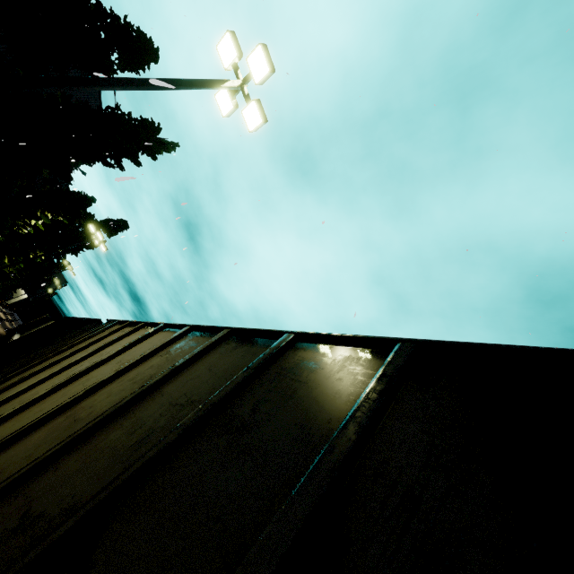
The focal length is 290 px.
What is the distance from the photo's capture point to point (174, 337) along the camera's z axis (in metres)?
4.23

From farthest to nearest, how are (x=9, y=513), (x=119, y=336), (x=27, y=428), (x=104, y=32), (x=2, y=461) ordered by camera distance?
(x=104, y=32) > (x=119, y=336) > (x=27, y=428) > (x=2, y=461) > (x=9, y=513)

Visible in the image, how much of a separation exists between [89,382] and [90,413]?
119 cm

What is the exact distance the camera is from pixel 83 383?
4.06m

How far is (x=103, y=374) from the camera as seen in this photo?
4105mm

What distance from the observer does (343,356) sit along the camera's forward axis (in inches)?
87.0

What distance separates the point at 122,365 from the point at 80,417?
3.88 feet

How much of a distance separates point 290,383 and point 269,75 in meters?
8.57

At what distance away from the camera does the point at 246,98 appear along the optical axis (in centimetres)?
847

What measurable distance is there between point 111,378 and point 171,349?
777 millimetres

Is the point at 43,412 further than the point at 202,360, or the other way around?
the point at 43,412

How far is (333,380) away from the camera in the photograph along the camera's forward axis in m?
1.98

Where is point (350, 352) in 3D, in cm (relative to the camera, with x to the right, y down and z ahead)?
(49, 51, 223)

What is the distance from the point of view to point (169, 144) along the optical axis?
19.8 m

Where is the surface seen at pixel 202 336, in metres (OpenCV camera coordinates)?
(-1.18, 0.69, 3.99)

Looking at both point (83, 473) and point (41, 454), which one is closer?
point (83, 473)

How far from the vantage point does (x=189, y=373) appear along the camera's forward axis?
3004mm

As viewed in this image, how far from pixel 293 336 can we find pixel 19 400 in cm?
482

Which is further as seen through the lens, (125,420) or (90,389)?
(90,389)

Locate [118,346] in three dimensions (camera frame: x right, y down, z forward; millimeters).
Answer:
(-3129, 1110, 5340)

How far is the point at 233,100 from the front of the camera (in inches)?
349

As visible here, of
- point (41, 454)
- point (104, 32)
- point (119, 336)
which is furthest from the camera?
point (104, 32)

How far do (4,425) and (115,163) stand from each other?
1923cm
